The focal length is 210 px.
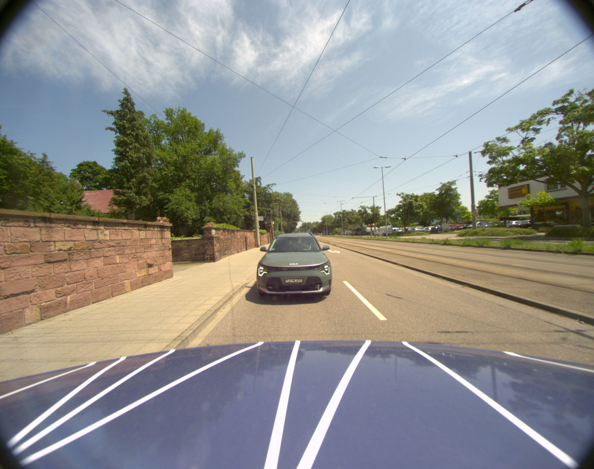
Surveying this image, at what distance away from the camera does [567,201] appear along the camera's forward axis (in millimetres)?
23538

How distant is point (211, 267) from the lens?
11.0 meters

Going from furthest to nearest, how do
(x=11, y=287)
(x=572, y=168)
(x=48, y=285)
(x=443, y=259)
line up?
(x=572, y=168) > (x=443, y=259) > (x=48, y=285) > (x=11, y=287)

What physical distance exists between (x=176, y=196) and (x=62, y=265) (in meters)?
21.0

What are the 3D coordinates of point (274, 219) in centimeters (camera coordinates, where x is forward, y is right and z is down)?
(3907, -449, -335)

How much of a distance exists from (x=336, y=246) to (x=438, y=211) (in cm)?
2928

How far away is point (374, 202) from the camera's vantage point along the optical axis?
59844 millimetres

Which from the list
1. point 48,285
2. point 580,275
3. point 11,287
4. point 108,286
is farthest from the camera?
point 580,275

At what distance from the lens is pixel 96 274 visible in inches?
188

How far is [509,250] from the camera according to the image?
11084 mm

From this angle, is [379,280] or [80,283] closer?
[80,283]

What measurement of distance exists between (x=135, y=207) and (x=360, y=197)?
2153cm

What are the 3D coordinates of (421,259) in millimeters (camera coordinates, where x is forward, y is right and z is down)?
(10663, 6288, 1178)

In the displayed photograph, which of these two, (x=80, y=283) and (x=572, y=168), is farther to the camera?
(x=572, y=168)

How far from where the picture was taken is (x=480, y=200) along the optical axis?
5132 centimetres

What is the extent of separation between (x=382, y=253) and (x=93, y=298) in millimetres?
14448

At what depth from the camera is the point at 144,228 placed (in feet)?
20.6

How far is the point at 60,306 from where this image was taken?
4.03 m

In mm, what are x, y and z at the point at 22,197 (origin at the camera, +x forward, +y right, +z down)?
(24493, -32411, -4673)

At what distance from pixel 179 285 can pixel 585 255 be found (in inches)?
602

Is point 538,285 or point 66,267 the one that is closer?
point 66,267

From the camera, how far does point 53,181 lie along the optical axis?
25128mm

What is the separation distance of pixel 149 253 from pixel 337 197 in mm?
21155
